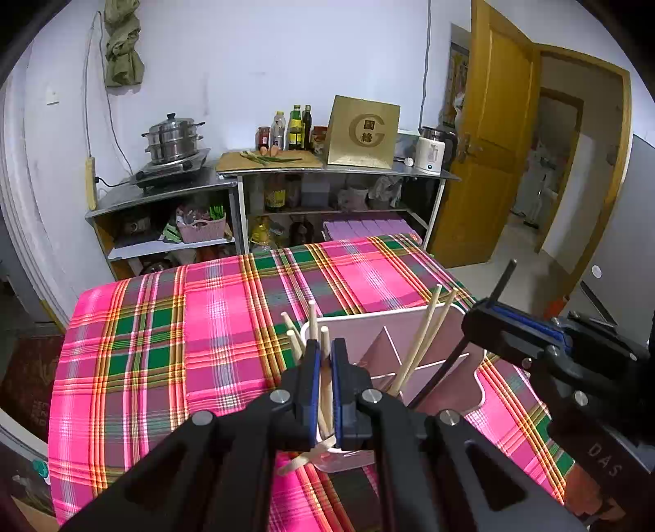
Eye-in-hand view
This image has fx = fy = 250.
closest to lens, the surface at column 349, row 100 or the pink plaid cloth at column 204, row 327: The pink plaid cloth at column 204, row 327
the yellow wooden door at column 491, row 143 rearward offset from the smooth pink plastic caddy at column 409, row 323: 90.0 cm
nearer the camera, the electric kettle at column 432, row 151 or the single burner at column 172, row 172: The single burner
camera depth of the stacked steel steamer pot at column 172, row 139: 80.8 cm
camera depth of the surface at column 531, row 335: 7.8 cm
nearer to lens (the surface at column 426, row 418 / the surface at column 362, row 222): The surface at column 426, row 418
